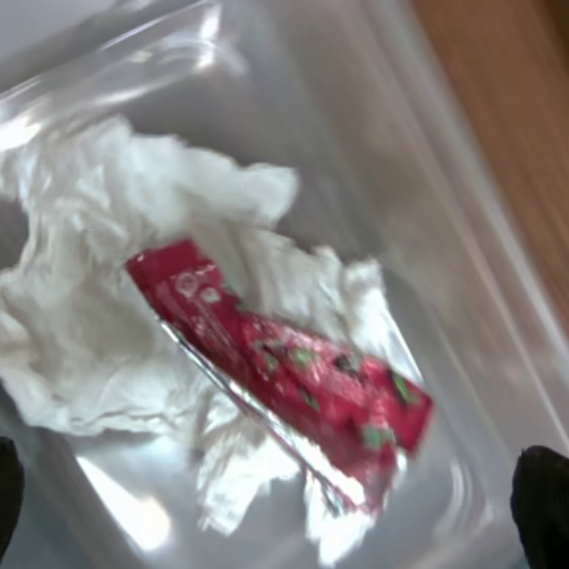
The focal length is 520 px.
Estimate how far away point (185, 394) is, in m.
0.225
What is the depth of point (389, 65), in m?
0.254
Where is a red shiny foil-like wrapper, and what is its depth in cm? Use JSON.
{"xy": [323, 386], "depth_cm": 20.9}
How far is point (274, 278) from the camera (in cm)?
21.2
